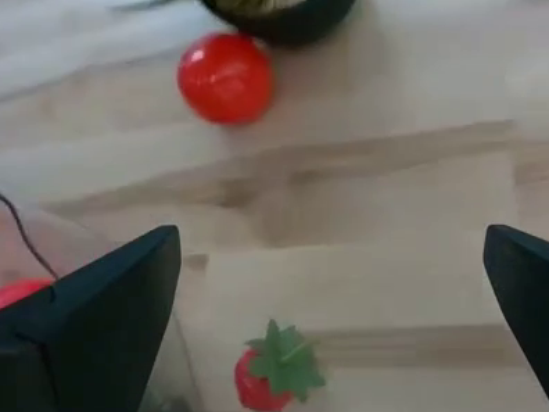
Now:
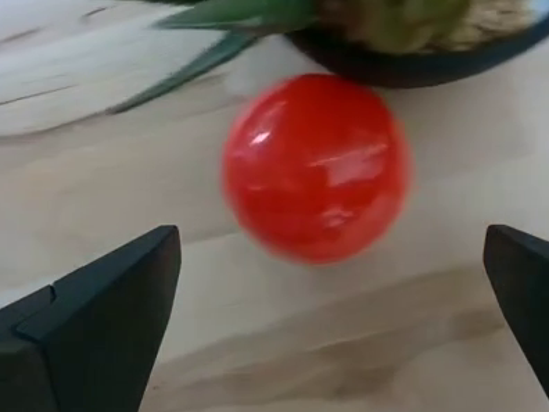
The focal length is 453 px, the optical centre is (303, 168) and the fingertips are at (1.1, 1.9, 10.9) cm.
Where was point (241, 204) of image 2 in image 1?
[185, 93]
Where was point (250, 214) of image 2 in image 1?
[184, 94]
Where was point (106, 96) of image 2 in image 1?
[149, 48]
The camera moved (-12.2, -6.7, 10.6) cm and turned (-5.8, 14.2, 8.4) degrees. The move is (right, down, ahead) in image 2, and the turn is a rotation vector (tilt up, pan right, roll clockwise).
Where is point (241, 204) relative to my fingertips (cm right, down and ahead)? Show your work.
Match in image 1: (185, 93)
Lens distortion: small
Corrected for the turn = (185, 93) rotated by (5.8, -14.2, -8.4) degrees = (35, 64)
Parallax in x = 35 - 241 = -206 px
Pixels from centre = 35 - 303 = -268 px
Depth = (focal length * move right - pixels from centre * move ahead) / parallax = (453 * (-12.2) - (-268) * 10.6) / (-206) = (-5526.6 - (-2840.8)) / (-206) = -2685.8 / (-206) = 13.0 cm
Right of the camera = (x - centre x) * depth / focal length = (241 - 303) * 13.0 / 453 = -1.8 cm
Down from the camera = (y - centre y) * depth / focal length = (204 - 168) * 13.0 / 453 = 1.0 cm
Offset = (right, down, depth) - fingertips = (-1.8, 1.0, 13.0) - (1.1, 1.9, 10.9) = (-2.9, -0.9, 2.1) cm
Between the fingers? no
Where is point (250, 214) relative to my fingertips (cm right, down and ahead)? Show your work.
Match in image 1: (184, 94)
Lens distortion: small
Corrected for the turn = (184, 94) rotated by (5.8, -14.2, -8.4) degrees = (34, 65)
Parallax in x = 34 - 250 = -216 px
Pixels from centre = 34 - 303 = -269 px
Depth = (focal length * move right - pixels from centre * move ahead) / parallax = (453 * (-12.2) - (-269) * 10.6) / (-216) = (-5526.6 - (-2851.4)) / (-216) = -2675.2 / (-216) = 12.4 cm
Right of the camera = (x - centre x) * depth / focal length = (250 - 303) * 12.4 / 453 = -1.5 cm
Down from the camera = (y - centre y) * depth / focal length = (214 - 168) * 12.4 / 453 = 1.3 cm
Offset = (right, down, depth) - fingertips = (-1.5, 1.3, 12.4) - (1.1, 1.9, 10.9) = (-2.6, -0.6, 1.5) cm
Between the fingers? no
